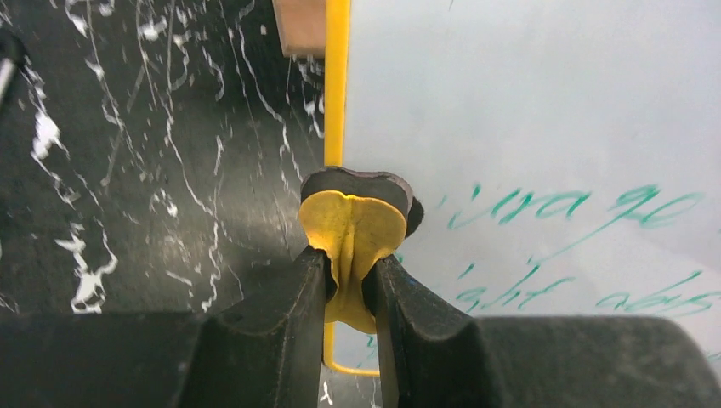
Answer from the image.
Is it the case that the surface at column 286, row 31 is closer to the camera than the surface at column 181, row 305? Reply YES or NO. NO.
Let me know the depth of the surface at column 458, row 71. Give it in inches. 4.4 inches.
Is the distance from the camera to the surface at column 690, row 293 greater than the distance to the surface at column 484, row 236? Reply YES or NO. YES.
